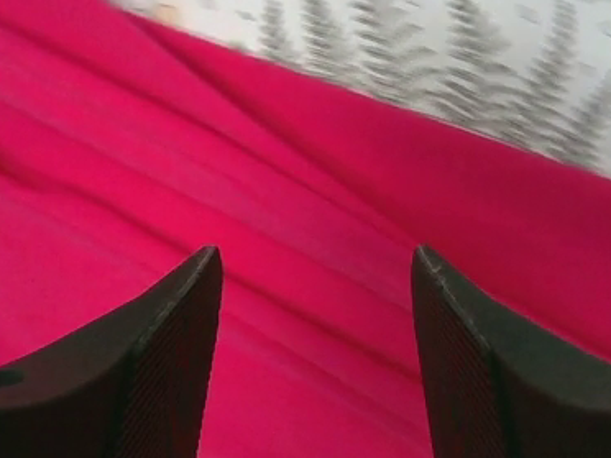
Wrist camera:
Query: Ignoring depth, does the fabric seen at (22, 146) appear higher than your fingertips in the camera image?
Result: yes
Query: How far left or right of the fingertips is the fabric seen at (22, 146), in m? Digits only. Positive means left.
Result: 0.134
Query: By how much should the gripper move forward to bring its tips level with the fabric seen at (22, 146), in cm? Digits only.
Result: 11.5
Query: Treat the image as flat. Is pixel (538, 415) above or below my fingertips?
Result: below
